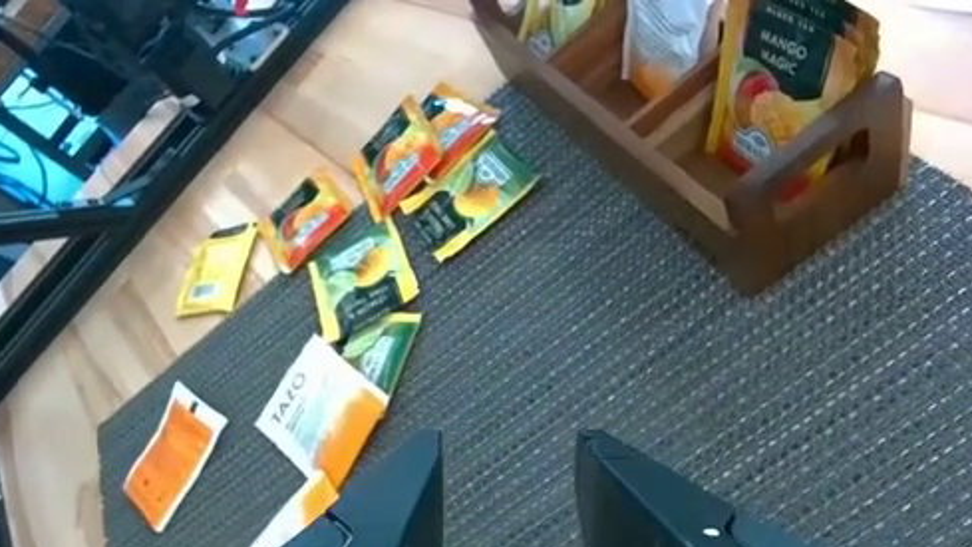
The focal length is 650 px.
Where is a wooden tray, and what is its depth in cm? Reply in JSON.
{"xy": [756, 235], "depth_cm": 25.0}
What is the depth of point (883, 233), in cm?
26.3
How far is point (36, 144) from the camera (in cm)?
208.3
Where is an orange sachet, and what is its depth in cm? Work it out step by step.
Pixel: (165, 470)
Opposite edges: (143, 513), (200, 402)
Size in pixels = sqrt((200 - 143)**2 + (513 - 402)**2) = 125 px
Physical size ~ 7.9 cm
Depth = focal length * physical size / size in pixels = 650 * 7.9 / 125 = 41.1 cm
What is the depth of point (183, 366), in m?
0.463
